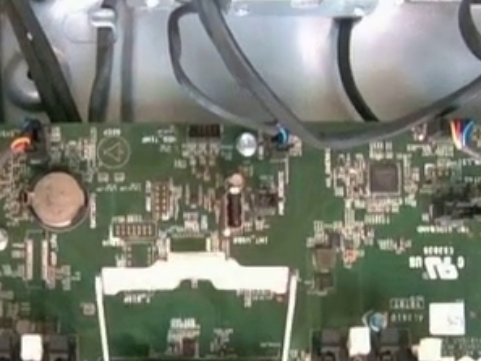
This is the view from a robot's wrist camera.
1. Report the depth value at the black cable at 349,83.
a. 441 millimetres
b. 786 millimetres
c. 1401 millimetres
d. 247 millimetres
d
